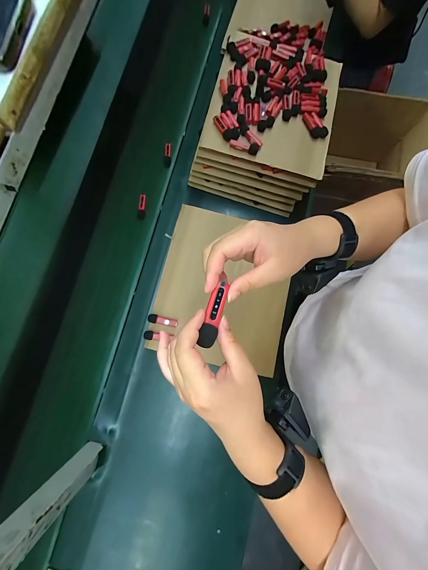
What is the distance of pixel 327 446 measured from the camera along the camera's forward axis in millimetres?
263

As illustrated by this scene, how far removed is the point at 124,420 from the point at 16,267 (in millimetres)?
498

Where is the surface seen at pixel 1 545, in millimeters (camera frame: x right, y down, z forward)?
(-261, 320, 298)

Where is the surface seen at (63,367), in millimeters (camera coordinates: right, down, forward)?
(-384, 210, 618)

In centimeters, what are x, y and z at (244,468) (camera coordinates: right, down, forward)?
(3.0, 18.4, 24.2)

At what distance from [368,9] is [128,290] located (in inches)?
42.02

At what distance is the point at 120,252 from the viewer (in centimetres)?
61.7

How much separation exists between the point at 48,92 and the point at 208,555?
87.7cm

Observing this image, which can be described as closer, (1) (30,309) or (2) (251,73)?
(2) (251,73)

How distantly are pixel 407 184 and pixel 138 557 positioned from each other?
864mm

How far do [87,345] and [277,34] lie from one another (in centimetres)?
105.7

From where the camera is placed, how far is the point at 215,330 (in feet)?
0.745

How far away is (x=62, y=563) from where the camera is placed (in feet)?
1.702

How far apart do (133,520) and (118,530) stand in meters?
0.036

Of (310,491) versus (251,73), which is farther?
(251,73)

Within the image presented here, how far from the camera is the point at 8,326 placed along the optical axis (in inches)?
25.57

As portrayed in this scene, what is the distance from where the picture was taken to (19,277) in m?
0.663

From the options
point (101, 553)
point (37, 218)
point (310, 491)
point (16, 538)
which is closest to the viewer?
point (310, 491)

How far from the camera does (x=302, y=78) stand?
0.592 metres

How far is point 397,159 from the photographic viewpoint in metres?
1.103

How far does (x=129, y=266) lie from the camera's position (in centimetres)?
62.7

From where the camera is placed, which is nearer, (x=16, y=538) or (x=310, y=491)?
(x=310, y=491)

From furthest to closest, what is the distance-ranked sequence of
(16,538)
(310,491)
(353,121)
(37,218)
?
(353,121), (37,218), (16,538), (310,491)
